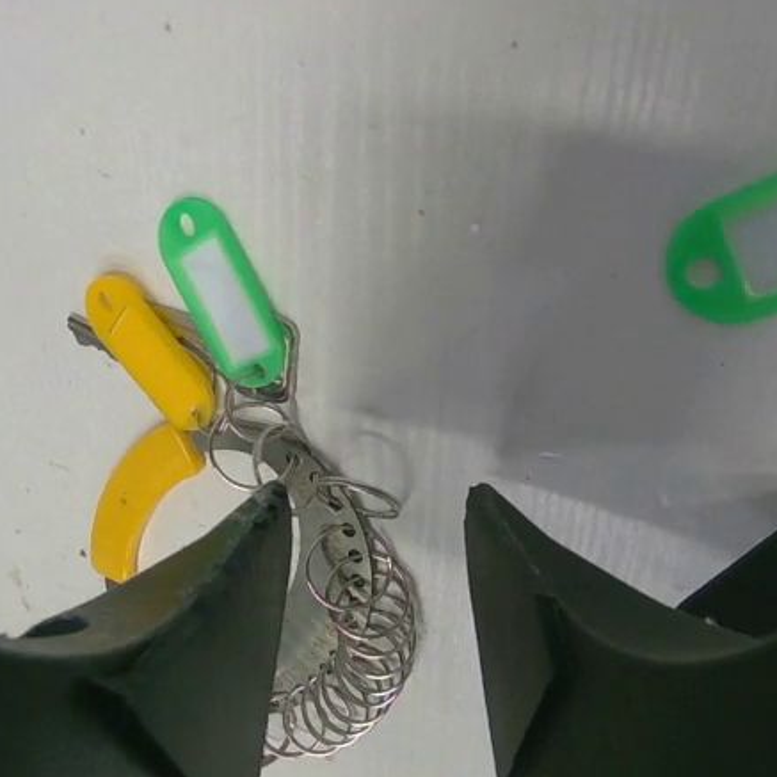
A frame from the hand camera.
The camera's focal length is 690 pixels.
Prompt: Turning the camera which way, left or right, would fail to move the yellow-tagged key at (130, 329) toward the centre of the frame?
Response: Right

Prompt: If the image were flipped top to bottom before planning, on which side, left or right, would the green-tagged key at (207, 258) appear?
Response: Left

